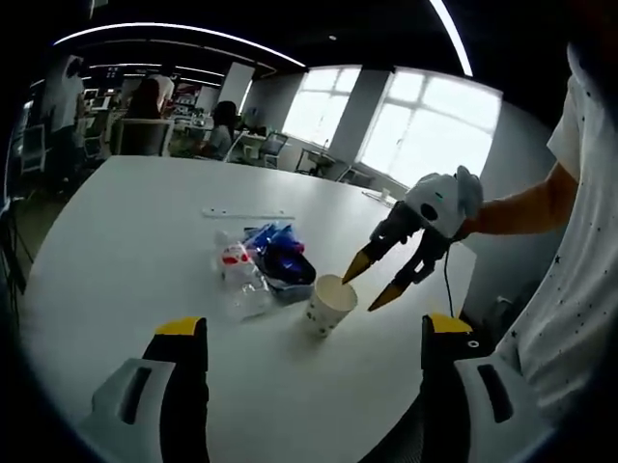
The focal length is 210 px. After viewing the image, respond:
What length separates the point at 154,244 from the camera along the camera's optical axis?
30.5cm

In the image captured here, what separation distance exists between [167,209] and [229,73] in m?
6.038

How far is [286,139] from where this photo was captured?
9.528ft

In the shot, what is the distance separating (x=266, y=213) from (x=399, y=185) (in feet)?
7.492

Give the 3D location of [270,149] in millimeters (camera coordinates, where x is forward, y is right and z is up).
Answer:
(2911, -669, 1234)

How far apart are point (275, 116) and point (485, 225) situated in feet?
17.642

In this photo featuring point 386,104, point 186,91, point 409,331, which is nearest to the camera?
point 409,331

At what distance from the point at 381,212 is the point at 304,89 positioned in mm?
4120

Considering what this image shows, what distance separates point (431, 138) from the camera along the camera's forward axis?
2103 mm

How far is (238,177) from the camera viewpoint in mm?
838

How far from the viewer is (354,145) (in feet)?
9.515

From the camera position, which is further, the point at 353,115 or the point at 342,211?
the point at 353,115

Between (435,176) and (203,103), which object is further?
(203,103)

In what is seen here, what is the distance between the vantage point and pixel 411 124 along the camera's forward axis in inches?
89.58

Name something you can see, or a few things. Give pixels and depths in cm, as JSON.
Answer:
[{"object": "red label", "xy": [231, 258], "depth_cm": 29.6}, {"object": "cream paper cup", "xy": [330, 303], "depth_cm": 25.2}]

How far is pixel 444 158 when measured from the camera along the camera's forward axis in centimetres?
200.6

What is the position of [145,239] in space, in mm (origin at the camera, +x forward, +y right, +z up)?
(302, -337, -18)

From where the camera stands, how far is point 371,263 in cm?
24.8
